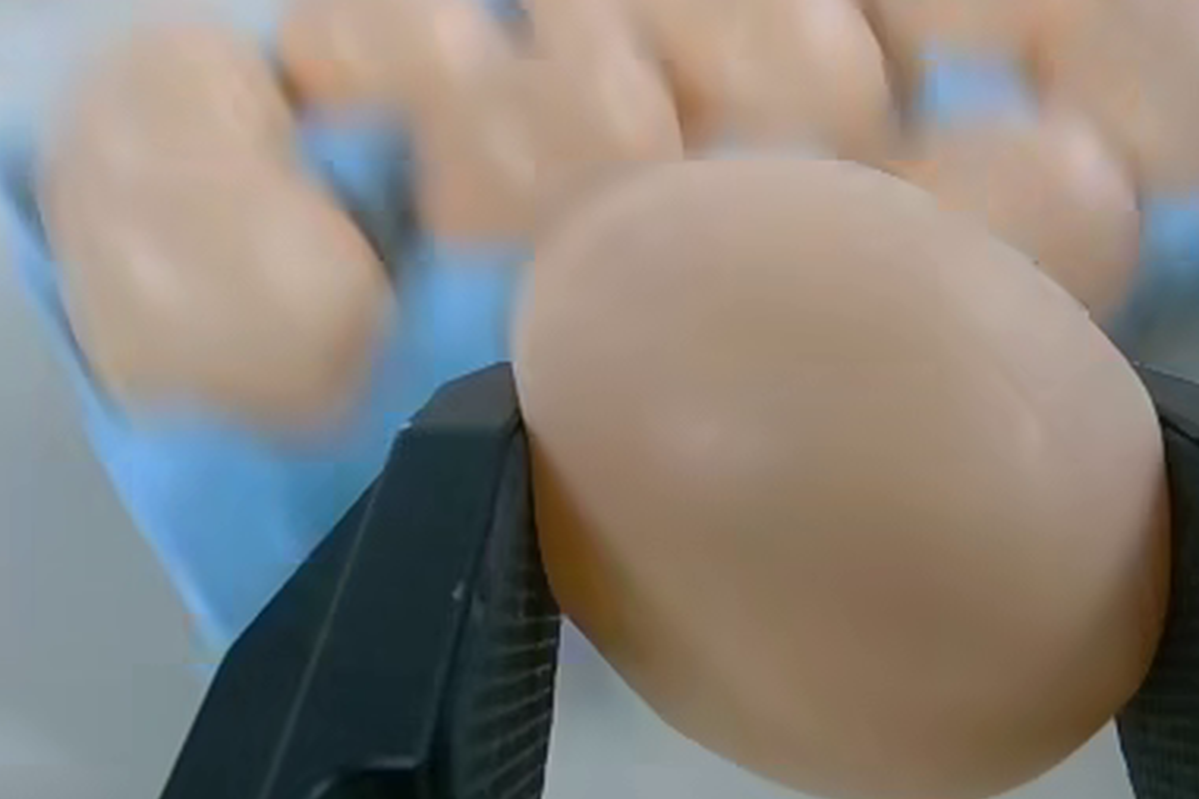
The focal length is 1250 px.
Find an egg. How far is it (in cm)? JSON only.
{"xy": [851, 514], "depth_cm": 7.5}
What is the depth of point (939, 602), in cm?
7.4
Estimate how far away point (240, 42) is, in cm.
20.6
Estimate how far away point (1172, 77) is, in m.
0.206
